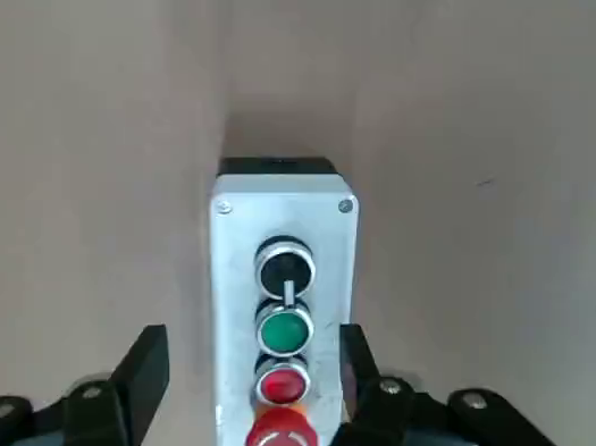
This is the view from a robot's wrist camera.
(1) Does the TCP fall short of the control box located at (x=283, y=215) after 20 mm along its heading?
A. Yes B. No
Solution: A.
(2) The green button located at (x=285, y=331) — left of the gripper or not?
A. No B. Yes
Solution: A.
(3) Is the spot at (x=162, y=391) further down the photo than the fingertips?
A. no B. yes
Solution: B.
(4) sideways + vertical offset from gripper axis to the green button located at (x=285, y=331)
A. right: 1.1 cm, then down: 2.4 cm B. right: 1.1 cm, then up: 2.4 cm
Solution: A.
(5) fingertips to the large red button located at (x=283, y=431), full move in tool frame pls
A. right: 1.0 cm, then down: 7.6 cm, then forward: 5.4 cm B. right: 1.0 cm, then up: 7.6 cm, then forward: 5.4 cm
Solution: A.
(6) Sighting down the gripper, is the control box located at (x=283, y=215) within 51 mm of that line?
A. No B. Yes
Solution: B.
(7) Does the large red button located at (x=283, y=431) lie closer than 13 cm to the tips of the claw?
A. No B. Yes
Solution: B.
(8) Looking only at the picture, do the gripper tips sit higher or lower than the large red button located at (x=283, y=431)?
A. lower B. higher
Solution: B.
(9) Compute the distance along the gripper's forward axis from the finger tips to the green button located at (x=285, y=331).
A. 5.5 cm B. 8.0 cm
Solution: A.
